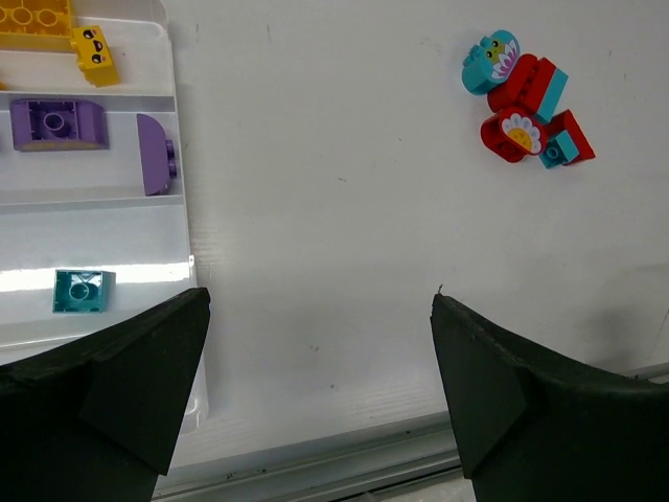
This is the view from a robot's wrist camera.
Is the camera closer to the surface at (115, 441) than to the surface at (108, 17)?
yes

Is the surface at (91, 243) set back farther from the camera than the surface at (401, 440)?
no

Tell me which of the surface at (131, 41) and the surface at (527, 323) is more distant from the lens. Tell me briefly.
The more distant is the surface at (527, 323).

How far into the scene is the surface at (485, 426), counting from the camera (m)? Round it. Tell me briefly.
The surface at (485, 426) sits about 0.10 metres away.

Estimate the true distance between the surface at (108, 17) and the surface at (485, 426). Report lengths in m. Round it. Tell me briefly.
~0.40 metres

